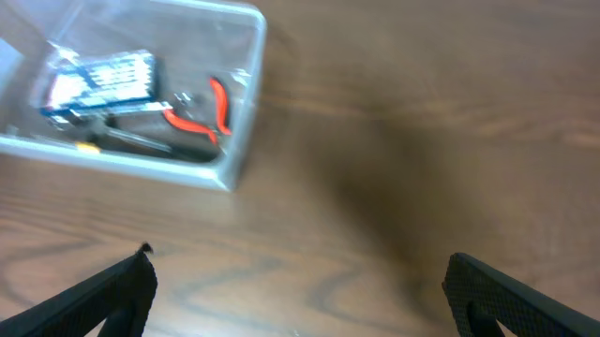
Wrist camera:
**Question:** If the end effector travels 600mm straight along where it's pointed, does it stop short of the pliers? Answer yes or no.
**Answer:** No.

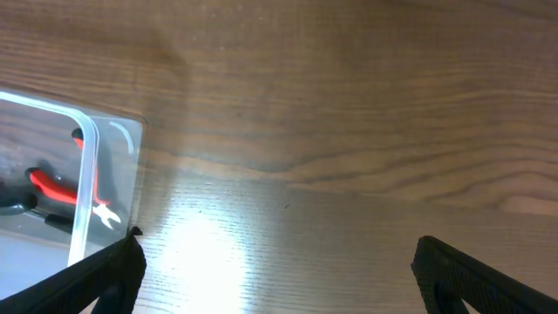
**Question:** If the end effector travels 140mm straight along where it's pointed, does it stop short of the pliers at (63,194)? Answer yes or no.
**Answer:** Yes.

